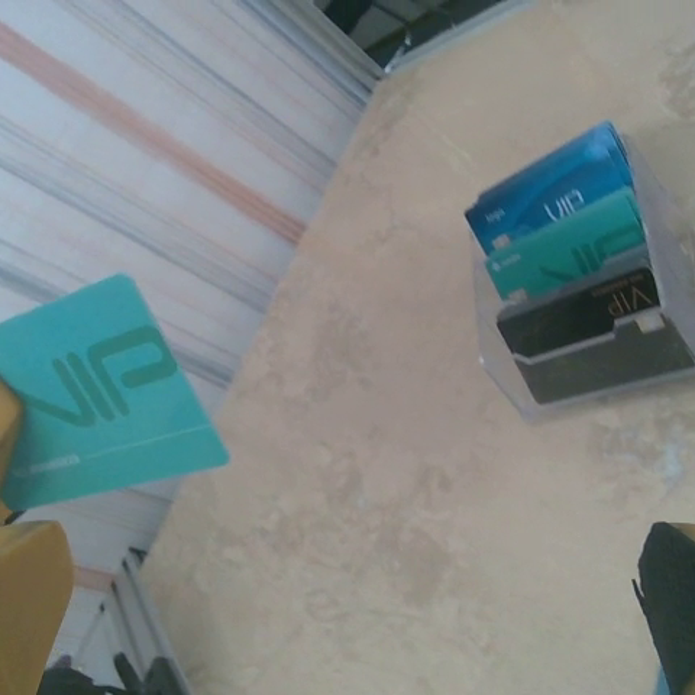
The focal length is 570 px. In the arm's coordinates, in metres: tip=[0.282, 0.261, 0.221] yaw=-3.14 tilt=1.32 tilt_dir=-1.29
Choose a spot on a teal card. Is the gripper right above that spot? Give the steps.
Teal card: pixel (81, 388)
Spot straight below the gripper: right of the image
Error right in the image ≈ -0.065 m
Error up in the image ≈ 0.051 m
Image right, in the arm's axes = (cos(yaw), sin(yaw)) = (cos(-3.14), sin(-3.14)) = (-1.000, -0.002)
Image up, in the arm's axes = (-sin(yaw), cos(yaw)) = (0.002, -1.000)
Move = error right · image right + error up · image up = -0.065 · (-1.000, -0.002) + 0.051 · (0.002, -1.000) = (0.065, -0.051) m
Target = tip + move = (0.282, 0.261) + (0.065, -0.051) = (0.347, 0.210) m
Distance to move = √(0.065² + (-0.051)²) = 0.083 m
Lined up (within 0.02 m)? 0.083 ≥ 0.02, so no
